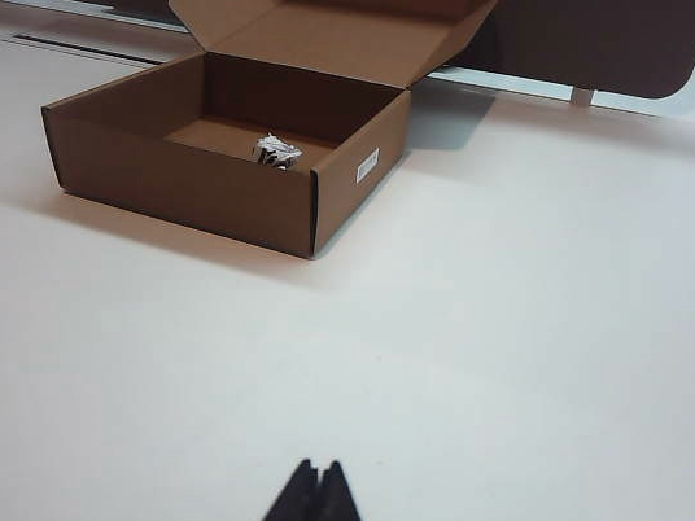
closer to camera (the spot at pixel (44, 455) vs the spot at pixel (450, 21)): the spot at pixel (44, 455)
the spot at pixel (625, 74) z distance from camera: 63.7 cm
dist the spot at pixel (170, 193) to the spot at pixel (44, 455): 19.2 cm
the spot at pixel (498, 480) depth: 25.5 cm
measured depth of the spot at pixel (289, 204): 36.8 cm
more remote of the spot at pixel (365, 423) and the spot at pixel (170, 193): the spot at pixel (170, 193)
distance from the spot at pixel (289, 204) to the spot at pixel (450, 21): 36.7 cm
